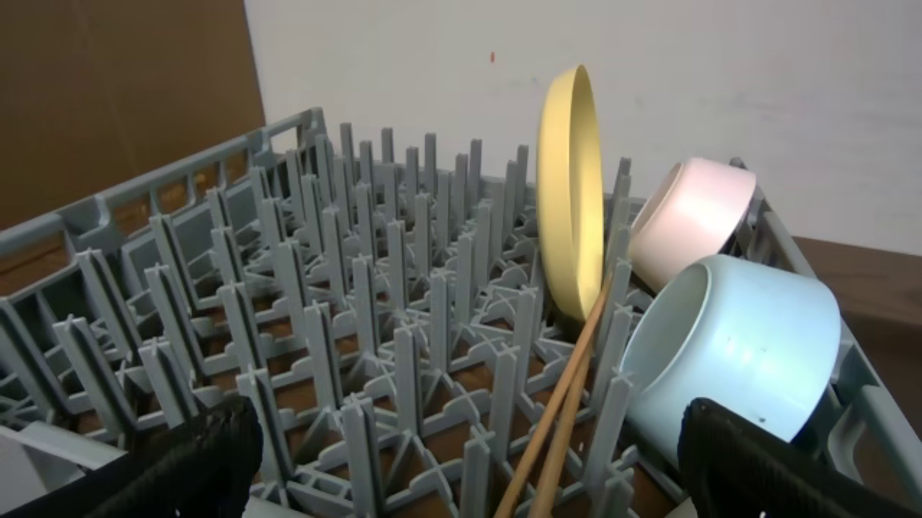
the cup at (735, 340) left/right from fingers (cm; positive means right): 11.3
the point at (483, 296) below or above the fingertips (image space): above
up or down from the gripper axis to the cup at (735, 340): down
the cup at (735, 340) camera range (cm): 19.3
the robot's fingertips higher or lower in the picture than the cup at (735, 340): lower
